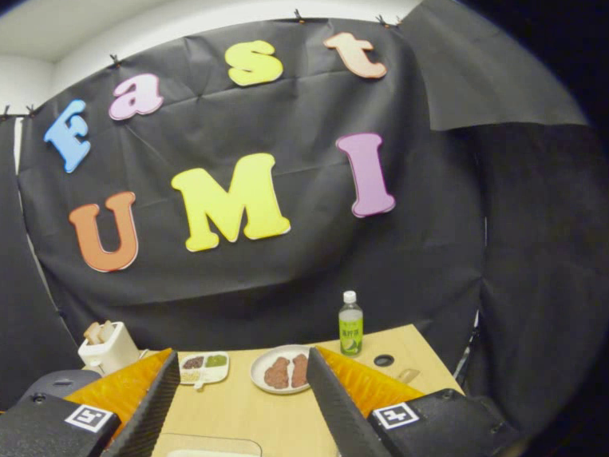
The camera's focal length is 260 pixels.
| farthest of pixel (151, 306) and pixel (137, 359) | Pixel (151, 306). |
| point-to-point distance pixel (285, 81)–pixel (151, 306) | 108.3 centimeters. |
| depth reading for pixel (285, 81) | 82.0 centimeters. |
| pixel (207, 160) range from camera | 80.7 centimeters. |
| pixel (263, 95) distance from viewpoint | 81.1 centimeters. |
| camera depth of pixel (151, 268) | 77.7 centimeters. |
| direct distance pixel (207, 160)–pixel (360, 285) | 72.8 centimeters. |
